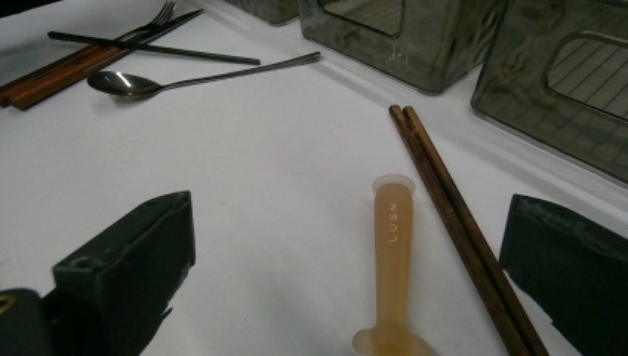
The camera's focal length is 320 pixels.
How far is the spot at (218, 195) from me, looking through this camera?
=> 7.2 in
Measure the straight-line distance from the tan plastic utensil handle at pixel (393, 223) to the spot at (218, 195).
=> 3.9 in
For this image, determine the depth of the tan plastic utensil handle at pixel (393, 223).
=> 5.6 in
